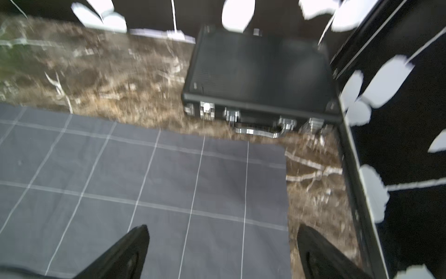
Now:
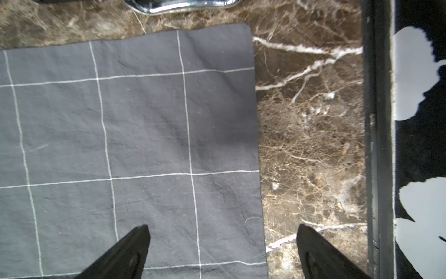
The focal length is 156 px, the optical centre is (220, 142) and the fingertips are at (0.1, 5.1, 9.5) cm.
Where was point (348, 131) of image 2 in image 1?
[342, 216]
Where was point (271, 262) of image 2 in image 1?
out of view
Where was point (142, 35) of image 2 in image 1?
[229, 140]
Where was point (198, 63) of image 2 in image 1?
[255, 157]
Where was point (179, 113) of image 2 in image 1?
[242, 181]
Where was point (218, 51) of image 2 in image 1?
[266, 154]
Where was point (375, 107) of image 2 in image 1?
[357, 206]
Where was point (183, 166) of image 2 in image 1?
[238, 213]
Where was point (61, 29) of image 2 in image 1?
[190, 128]
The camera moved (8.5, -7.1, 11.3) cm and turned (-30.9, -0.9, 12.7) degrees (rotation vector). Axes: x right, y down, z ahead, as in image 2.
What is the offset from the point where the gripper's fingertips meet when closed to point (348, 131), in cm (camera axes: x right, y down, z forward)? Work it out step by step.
In image 1: (342, 216)
Lens distortion: small, but non-square pixels can throw off triangulation
Depth ≈ 16.9 cm
Right of the camera = (x - centre x) * depth / focal length = (348 - 220) * 16.9 / 156 = 13.9 cm
Down from the camera = (y - centre y) * depth / focal length = (131 - 142) * 16.9 / 156 = -1.2 cm
Offset = (right, down, depth) - fingertips = (13.9, -1.2, 16.9) - (0.1, 5.1, 9.5) = (13.8, -6.3, 7.4) cm
Would closing now pinch that exact spot? no
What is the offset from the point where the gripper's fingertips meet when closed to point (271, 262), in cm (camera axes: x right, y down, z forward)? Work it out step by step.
In image 1: out of view, so can't triangulate
Depth ≈ 17.8 cm
Right of the camera ≈ 5.8 cm
Down from the camera ≈ 12.8 cm
Offset = (right, down, depth) - fingertips = (5.8, 12.8, 17.8) - (0.1, 5.1, 9.5) = (5.7, 7.7, 8.3) cm
Would closing now pinch that exact spot? no
